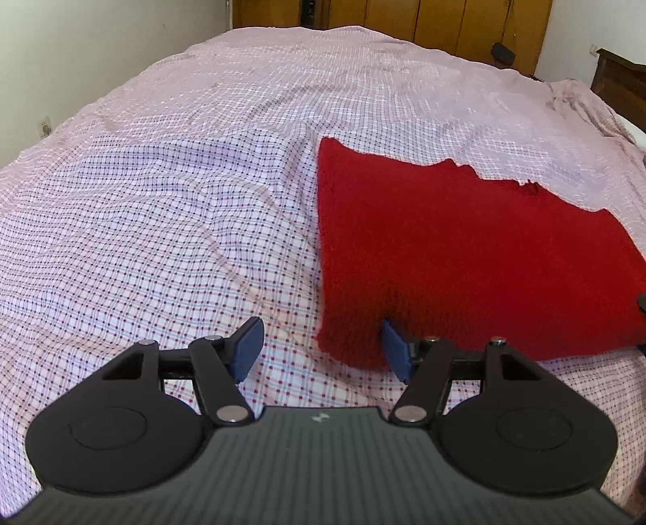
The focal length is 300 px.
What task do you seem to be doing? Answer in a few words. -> Folding a cloth on a bed
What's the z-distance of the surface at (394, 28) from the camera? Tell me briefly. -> It's roughly 195.6 cm from the lens.
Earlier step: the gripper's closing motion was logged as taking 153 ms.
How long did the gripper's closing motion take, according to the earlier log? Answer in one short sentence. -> The gripper's closing motion took 153 ms.
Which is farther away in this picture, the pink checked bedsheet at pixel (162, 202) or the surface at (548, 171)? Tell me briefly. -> The surface at (548, 171) is the farther one.
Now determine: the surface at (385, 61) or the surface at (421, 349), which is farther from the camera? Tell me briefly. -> It would be the surface at (385, 61).
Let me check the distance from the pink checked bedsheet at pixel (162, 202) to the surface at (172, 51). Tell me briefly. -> Somewhere around 245.2 cm.
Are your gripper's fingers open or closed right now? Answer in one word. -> Open
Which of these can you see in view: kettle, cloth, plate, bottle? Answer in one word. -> Cloth
